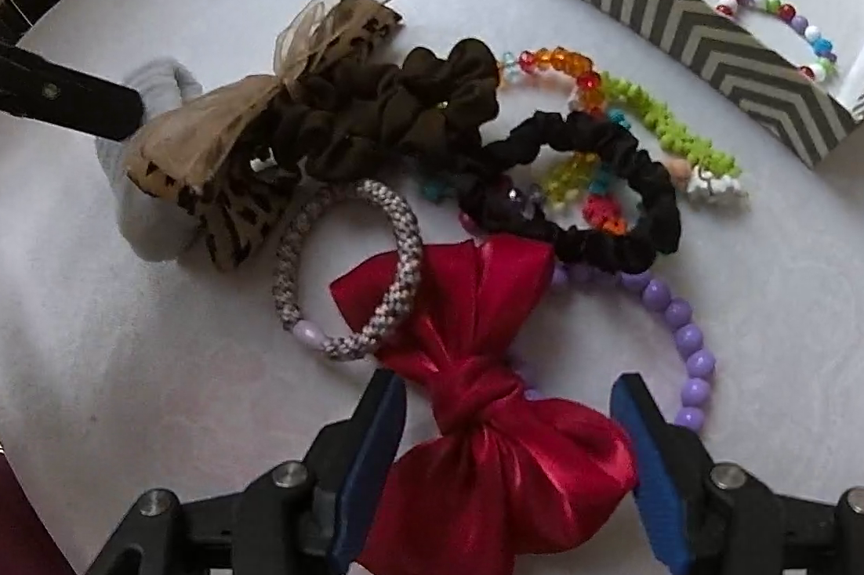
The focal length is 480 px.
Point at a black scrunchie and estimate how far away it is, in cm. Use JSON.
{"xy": [478, 188], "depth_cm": 14.7}
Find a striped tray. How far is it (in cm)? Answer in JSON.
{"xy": [761, 82], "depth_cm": 15.9}
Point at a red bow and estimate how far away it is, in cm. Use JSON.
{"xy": [517, 475], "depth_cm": 10.9}
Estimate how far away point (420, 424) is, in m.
0.135
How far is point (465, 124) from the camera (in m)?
0.142
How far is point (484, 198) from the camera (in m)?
0.147
